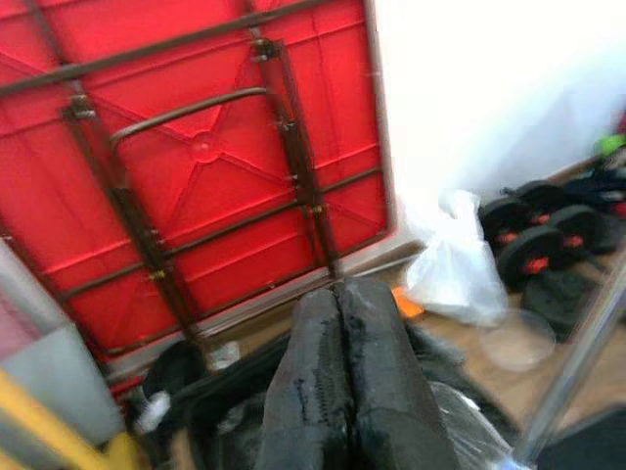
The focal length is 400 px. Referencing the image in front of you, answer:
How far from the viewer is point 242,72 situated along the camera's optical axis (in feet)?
2.617

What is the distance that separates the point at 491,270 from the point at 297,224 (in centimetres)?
53.6

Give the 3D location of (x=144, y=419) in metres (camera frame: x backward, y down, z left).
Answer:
(-0.997, 0.474, 0.450)

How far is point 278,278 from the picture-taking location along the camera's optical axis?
3.533 feet

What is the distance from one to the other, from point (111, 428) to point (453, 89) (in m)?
1.204

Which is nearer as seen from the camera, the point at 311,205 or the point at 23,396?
the point at 23,396

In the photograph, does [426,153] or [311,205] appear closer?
[311,205]

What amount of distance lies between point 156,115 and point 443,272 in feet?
2.676

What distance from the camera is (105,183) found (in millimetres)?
731

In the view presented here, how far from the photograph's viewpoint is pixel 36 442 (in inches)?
28.69

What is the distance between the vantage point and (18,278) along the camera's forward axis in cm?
87.0

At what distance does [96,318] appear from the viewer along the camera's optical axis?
0.919 meters

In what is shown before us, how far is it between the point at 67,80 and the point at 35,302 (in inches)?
21.04

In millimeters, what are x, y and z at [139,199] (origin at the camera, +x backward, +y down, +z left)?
(-823, -73, 380)

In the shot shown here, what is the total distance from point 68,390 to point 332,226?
2.289 ft

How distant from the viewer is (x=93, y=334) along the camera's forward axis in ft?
3.061

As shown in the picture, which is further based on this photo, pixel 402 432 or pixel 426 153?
pixel 426 153

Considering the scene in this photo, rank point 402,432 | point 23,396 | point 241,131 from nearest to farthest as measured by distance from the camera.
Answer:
point 402,432, point 23,396, point 241,131

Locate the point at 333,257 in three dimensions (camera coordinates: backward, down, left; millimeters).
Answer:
(-1029, 60, -35)

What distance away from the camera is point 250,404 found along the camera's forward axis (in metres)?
0.766

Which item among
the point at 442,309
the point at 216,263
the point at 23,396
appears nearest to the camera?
the point at 23,396

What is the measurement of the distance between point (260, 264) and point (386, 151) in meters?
0.447

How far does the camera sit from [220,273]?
3.273ft
